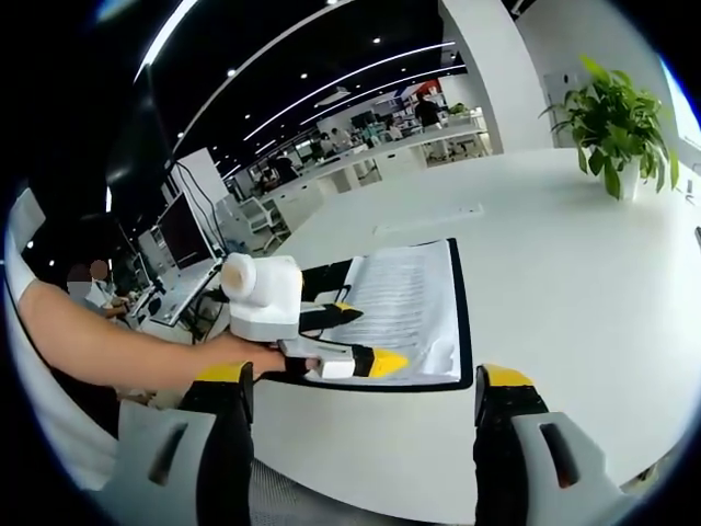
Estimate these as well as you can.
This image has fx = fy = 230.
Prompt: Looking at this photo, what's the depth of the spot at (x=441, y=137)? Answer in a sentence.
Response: The camera is separated from the spot at (x=441, y=137) by 201.2 cm.

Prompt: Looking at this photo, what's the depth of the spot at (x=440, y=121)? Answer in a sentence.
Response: The camera is separated from the spot at (x=440, y=121) by 379.4 cm.

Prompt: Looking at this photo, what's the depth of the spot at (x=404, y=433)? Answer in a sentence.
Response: The camera is separated from the spot at (x=404, y=433) by 19.5 cm.

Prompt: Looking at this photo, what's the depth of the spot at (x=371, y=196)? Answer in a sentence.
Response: The camera is separated from the spot at (x=371, y=196) by 94.9 cm.

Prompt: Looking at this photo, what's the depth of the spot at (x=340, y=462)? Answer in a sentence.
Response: The camera is separated from the spot at (x=340, y=462) by 18.6 cm.

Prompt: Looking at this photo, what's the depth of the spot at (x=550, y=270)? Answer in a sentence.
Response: The camera is separated from the spot at (x=550, y=270) by 27.1 cm.

